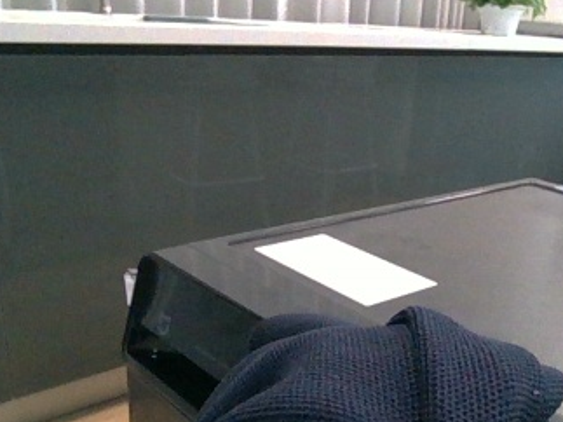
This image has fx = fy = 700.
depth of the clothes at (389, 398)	8.4 cm
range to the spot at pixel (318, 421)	8.1 cm
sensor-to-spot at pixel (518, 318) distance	44.7 cm
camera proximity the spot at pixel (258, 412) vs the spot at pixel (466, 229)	the spot at pixel (258, 412)
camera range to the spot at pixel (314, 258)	53.5 cm
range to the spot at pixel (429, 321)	9.5 cm
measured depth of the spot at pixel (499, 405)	8.1 cm
